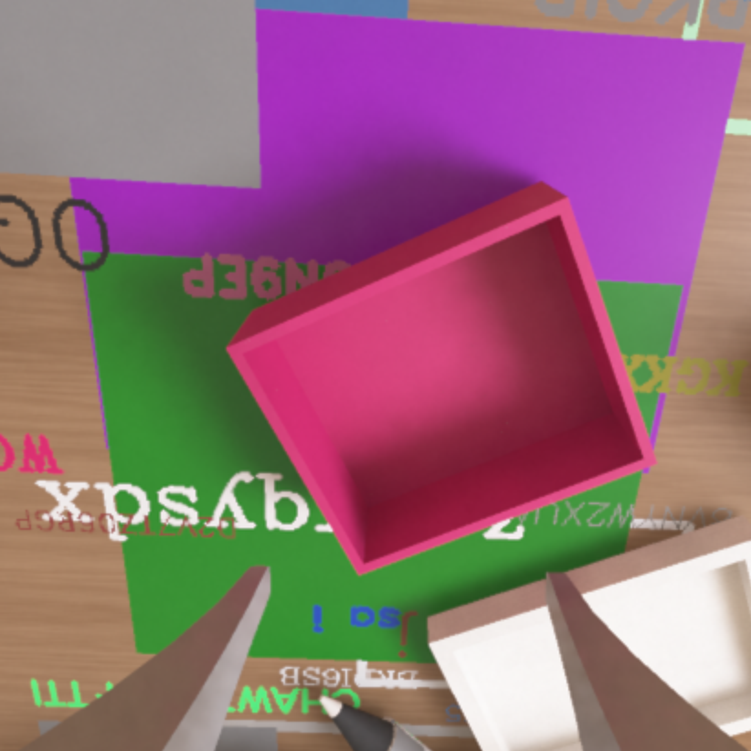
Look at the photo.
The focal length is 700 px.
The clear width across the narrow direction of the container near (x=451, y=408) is 2.5 inches.
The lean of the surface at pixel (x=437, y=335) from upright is 90 deg.
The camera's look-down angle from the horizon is 69 deg.
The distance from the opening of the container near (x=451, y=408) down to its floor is 1.1 inches.
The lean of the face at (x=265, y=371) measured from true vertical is 0 deg.
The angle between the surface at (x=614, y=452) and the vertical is 0 deg.
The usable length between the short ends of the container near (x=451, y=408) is 3.0 inches.
